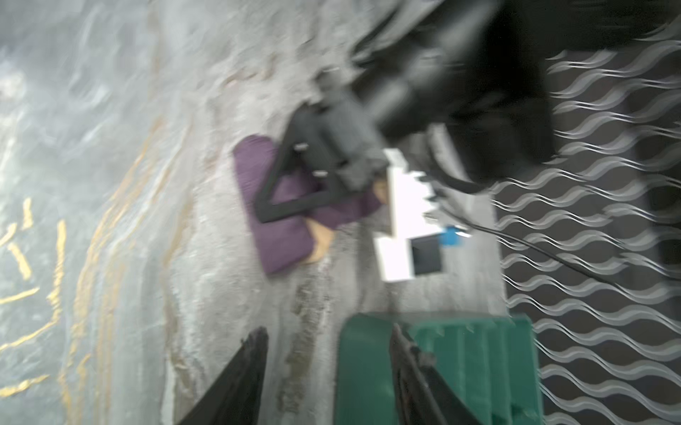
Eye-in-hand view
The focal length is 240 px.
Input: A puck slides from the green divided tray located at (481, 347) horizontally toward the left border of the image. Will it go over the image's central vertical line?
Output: yes
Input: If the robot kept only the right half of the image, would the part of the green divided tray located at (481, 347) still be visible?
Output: yes
